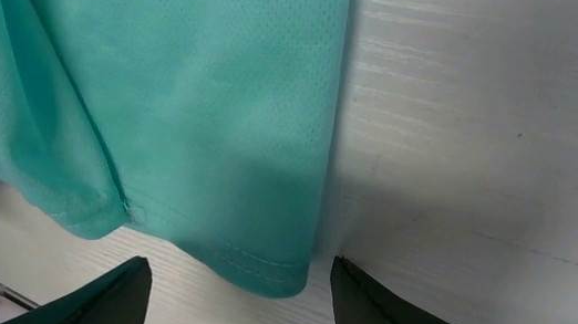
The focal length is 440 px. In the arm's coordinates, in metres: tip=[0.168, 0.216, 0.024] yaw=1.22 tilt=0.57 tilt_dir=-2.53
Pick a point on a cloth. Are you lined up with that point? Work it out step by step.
Cloth: pixel (146, 87)
Going straight down, the gripper lands at: (250, 257)
Gap right in the picture ≈ -0.042 m
Gap up in the picture ≈ 0.054 m
Picture right, in the arm's axes = (cos(yaw), sin(yaw)) = (cos(1.22), sin(1.22)) = (0.344, 0.939)
Picture up, in the arm's axes = (-sin(yaw), cos(yaw)) = (-0.939, 0.344)
Move = gap right · picture right + gap up · picture up = -0.042 · (0.344, 0.939) + 0.054 · (-0.939, 0.344) = (-0.065, -0.021) m
Target = tip + move = (0.168, 0.216) + (-0.065, -0.021) = (0.103, 0.195) m
Distance to move = √((-0.065)² + (-0.021)²) = 0.068 m
Lined up (within 0.02 m)? 0.068 ≥ 0.02, so no
